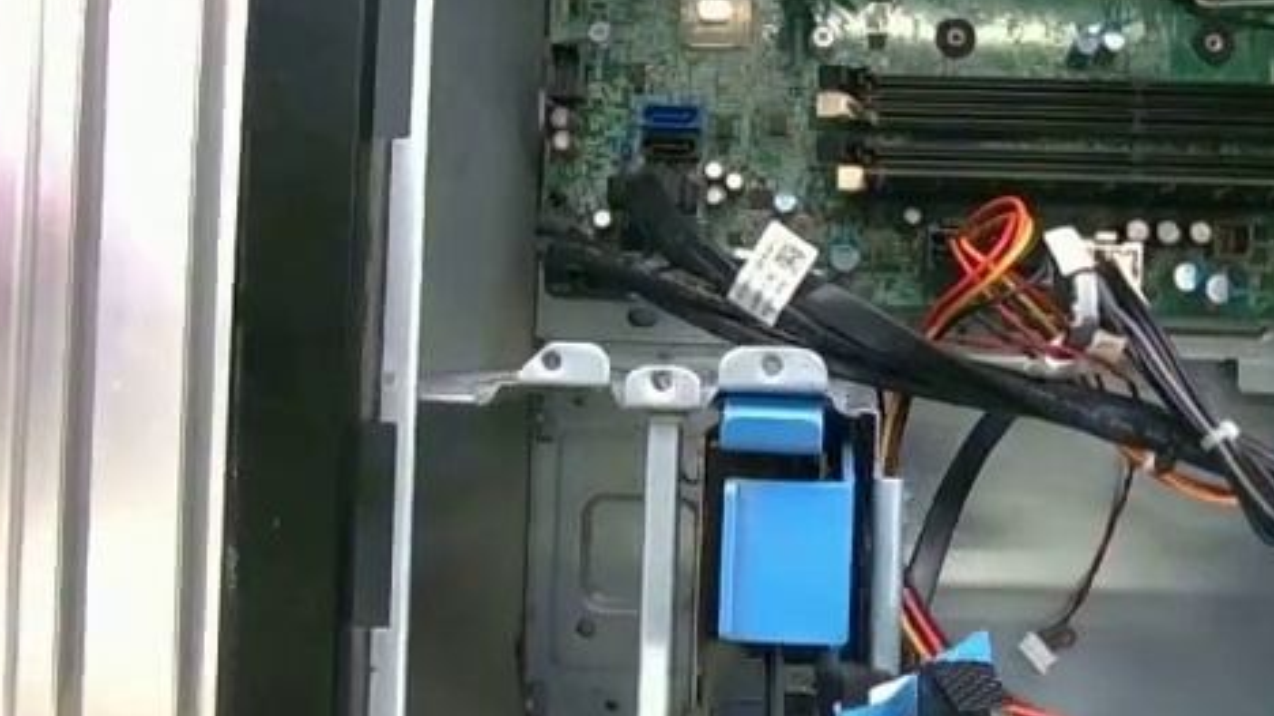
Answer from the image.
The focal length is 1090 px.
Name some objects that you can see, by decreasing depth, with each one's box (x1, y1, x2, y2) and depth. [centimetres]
1. black cable bundle: [906, 411, 1015, 607]; 28.6 cm
2. blue plastic bracket: [719, 446, 858, 648]; 17.6 cm
3. blue plastic bracket: [719, 395, 825, 457]; 17.2 cm

